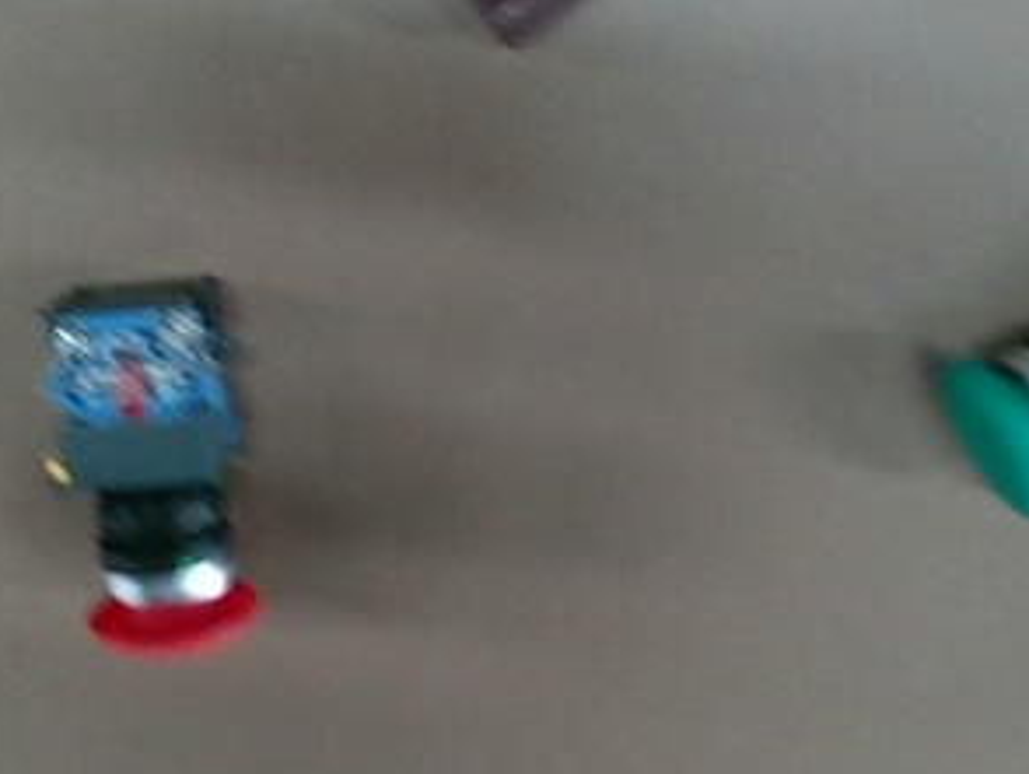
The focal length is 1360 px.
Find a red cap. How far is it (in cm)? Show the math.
Pixel: (138, 628)
Opposite edges: (97, 634), (257, 613)
Apparent size = sqrt((257 - 97)^2 + (634 - 613)^2) = 161 px
Real size ≈ 3.5 cm
Depth = focal length * real size / apparent size = 1360 * 3.5 / 161 = 29.6 cm
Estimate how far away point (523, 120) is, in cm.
28.3
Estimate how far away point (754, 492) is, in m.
0.310
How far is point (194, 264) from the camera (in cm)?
29.7
